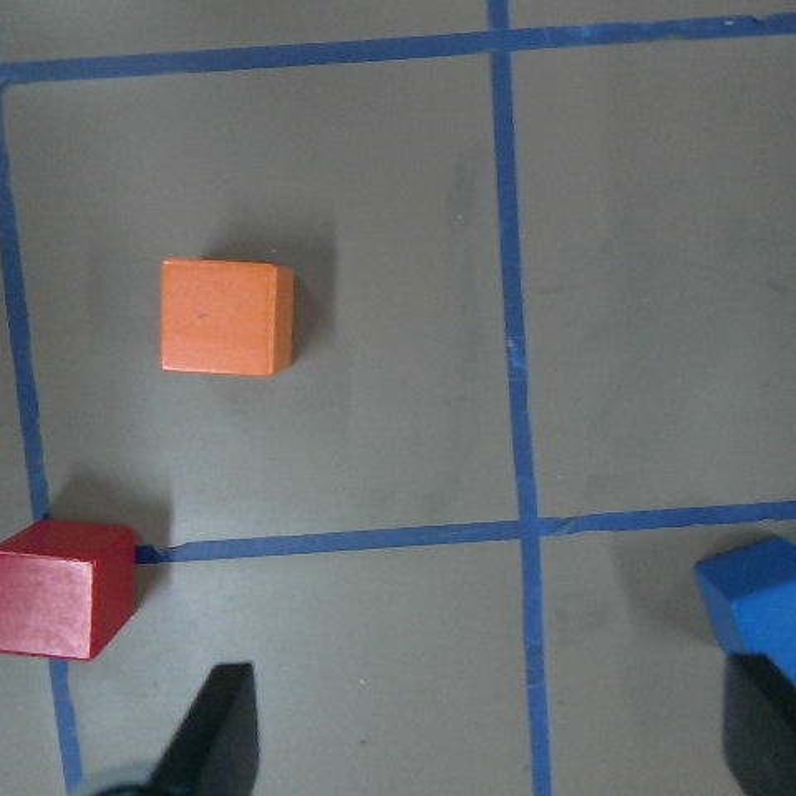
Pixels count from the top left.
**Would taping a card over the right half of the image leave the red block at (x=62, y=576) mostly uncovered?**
yes

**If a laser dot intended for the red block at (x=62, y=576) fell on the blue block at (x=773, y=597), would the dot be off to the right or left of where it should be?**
right

